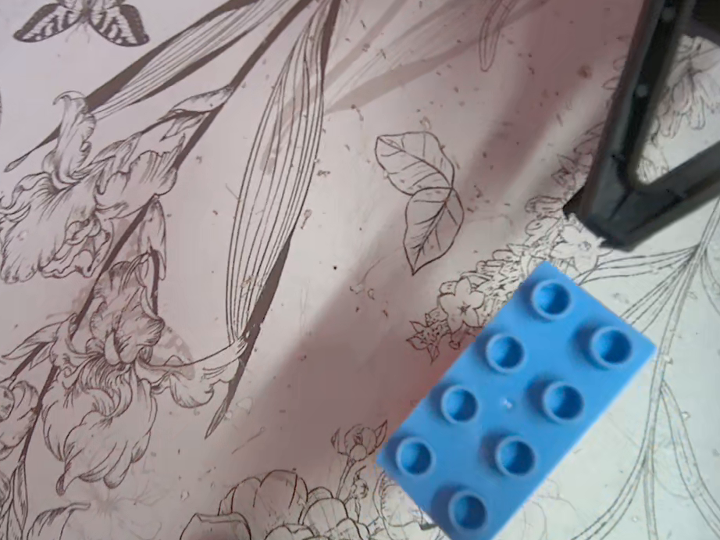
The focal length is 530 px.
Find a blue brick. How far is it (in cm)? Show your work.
Pixel: (552, 361)
Edges: (422, 508), (601, 304)
Size in the image = √((601 − 422)² + (508 − 304)²) = 271 px
Actual size ≈ 6.3 cm
Distance = focal length × actual size / size in the image = 530 × 6.3 / 271 = 12.3 cm
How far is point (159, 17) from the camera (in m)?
0.307
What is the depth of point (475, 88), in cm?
25.0
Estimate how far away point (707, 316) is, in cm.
20.7
